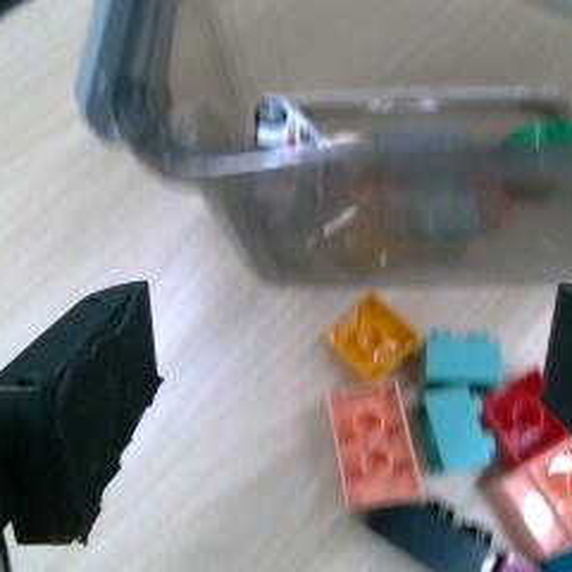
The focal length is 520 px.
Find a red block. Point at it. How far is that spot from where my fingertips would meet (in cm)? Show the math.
Where the fingertips would meet: at (348, 320), depth ≈ 11.4 cm
Red block: at (527, 430), depth ≈ 21.7 cm
Forward = object depth − fingertip depth = 21.7 − 11.4 = 10.3 cm
Right of the fingertips ≈ 8.4 cm
Down from the fingertips ≈ 5.3 cm
Distance = √(forward² + right² + down²) = √(10.3² + 8.4² + 5.3²) = 14.3 cm
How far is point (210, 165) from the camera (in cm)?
14.6
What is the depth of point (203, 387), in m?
0.253
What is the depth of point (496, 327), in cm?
25.7
